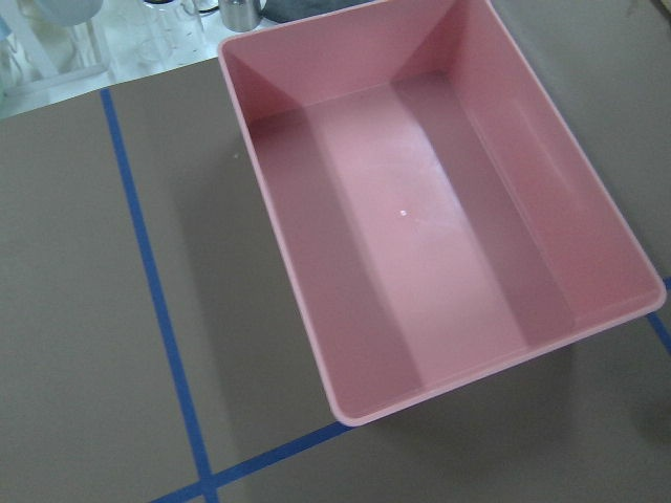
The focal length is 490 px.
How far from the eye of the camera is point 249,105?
0.477 metres

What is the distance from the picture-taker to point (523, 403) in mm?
403

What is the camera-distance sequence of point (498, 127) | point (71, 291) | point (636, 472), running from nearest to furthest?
point (636, 472) → point (71, 291) → point (498, 127)

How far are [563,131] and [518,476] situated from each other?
28.1 cm

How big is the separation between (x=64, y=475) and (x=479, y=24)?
52.6 cm

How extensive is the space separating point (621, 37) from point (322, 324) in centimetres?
47.7

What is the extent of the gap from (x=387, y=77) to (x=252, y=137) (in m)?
0.155

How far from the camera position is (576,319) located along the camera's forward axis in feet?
1.410

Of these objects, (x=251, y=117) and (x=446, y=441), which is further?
(x=251, y=117)

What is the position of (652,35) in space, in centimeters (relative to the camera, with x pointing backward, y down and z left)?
(-55.7, -25.3, -36.4)

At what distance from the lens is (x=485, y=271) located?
441mm

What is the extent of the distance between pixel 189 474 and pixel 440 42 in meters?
0.459

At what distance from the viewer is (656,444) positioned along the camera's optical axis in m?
0.393

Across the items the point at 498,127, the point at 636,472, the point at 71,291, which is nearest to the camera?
the point at 636,472

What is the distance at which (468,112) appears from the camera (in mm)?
505

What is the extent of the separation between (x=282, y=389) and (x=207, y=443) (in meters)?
0.072

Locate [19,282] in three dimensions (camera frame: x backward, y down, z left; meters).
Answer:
(-0.432, 0.025, 0.281)

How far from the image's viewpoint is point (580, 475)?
38.4 centimetres

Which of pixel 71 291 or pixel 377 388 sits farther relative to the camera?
pixel 71 291

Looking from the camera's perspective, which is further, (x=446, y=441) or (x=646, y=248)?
(x=646, y=248)

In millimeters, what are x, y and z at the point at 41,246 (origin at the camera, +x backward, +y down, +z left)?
(-445, -7, 269)

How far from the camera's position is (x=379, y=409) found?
394 mm

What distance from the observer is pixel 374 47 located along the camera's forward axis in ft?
1.551
